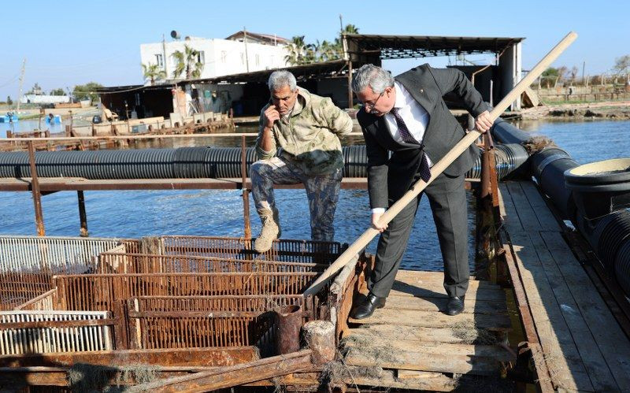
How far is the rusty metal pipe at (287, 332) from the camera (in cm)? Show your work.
Opposite edges: (288, 305), (288, 353)
Physical size ≈ 34.5 cm
Apparent size = 353 - 305 = 48 px
Focal length ≈ 550 px
Depth = focal length * physical size / apparent size = 550 * 34.5 / 48 = 395.3 cm
